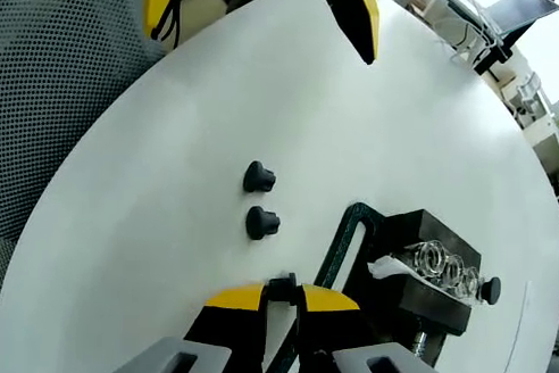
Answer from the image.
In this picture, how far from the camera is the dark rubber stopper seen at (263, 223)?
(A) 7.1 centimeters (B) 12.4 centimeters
(B) 12.4 centimeters
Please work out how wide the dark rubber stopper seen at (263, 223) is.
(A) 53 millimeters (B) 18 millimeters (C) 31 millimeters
(B) 18 millimeters
